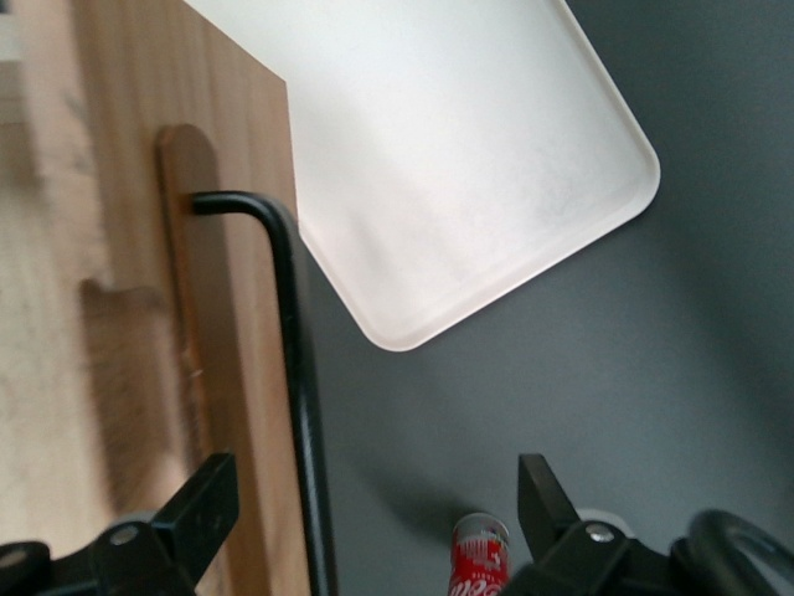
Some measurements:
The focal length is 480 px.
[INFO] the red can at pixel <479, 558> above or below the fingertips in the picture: Below.
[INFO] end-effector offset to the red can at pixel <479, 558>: 0.072 m to the right, 0.192 m down, 0.218 m forward.
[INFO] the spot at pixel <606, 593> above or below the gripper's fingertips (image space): Below.
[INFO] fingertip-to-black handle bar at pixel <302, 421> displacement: 0.022 m to the left, 0.016 m up, 0.005 m back.
